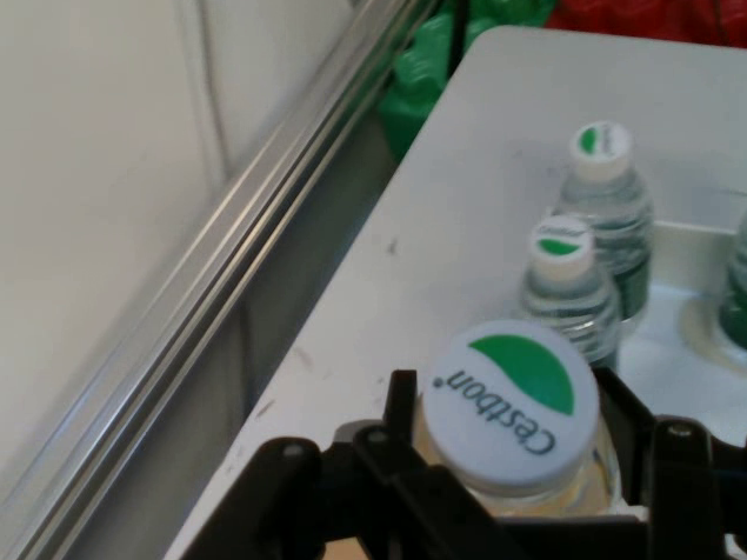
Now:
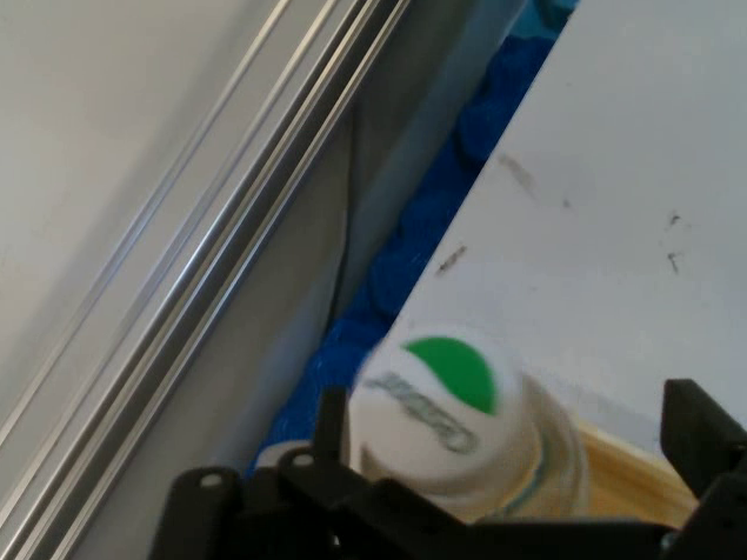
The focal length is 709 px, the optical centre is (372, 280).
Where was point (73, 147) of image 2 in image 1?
[39, 351]
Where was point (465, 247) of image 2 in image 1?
[273, 401]
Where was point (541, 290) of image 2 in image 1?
[311, 425]
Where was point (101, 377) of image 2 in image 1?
[44, 502]
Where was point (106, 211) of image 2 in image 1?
[56, 391]
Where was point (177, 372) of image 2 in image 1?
[96, 502]
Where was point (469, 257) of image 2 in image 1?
[274, 408]
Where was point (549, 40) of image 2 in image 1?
hidden
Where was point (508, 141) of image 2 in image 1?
[301, 340]
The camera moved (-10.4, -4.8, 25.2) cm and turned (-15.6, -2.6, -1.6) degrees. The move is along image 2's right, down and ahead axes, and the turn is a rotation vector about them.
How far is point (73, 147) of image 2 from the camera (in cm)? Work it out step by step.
Match in image 1: (39, 351)
Lens distortion: small
With the camera's turn undone = (39, 351) rotated by (15.6, 2.6, 1.6) degrees = (75, 148)
Parallax in x = 75 − 73 = 2 px, too small to triangulate
Depth by eye ≈ 40.4 cm
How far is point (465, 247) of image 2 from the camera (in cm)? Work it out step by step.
Match in image 1: (273, 401)
Lens distortion: small
With the camera's turn undone = (273, 401) rotated by (15.6, 2.6, 1.6) degrees = (306, 204)
Parallax in x = 306 − 465 = -159 px
Pixels from centre = 306 − 372 = -66 px
Depth = (focal length × move right − pixels from centre × move ahead) / parallax = (709 × (-10.4) − (-66) × 25.2) / (-159) = (-7373.6 − (-1663.2)) / (-159) = -5710.4 / (-159) = 35.9 cm
